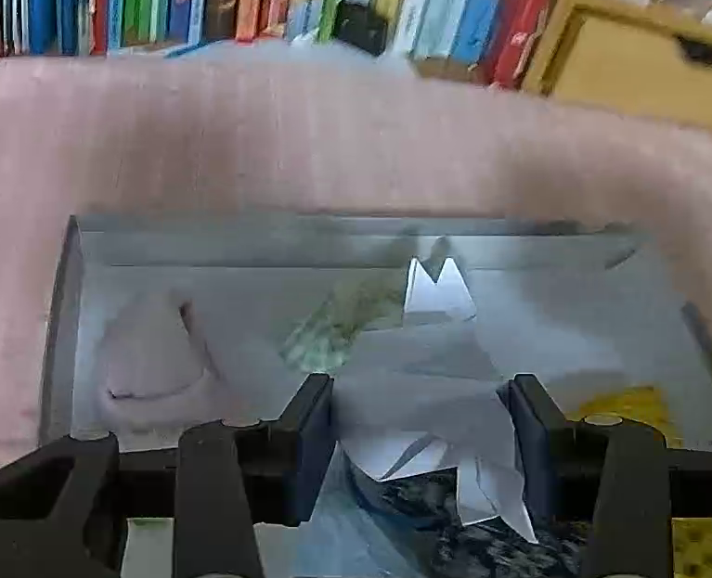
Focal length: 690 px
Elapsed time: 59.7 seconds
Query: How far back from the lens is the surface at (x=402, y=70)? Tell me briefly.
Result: 470 mm from the camera.
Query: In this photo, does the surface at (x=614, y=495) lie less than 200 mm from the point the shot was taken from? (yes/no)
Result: Yes
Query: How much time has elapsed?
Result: 59.7 seconds
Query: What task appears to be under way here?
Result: The gripper is picking up or placing crumpled paper at an open box.
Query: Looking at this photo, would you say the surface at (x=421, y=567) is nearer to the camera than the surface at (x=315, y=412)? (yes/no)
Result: No
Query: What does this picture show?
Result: A black gripper holds a crumpled piece of white paper over a shallow grey-white box with cloth-like items in it, on a pink surface with a row of books behind.
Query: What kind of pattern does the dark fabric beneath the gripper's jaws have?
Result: mottled, light on dark
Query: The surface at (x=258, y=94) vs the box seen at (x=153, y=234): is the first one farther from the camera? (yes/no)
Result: Yes
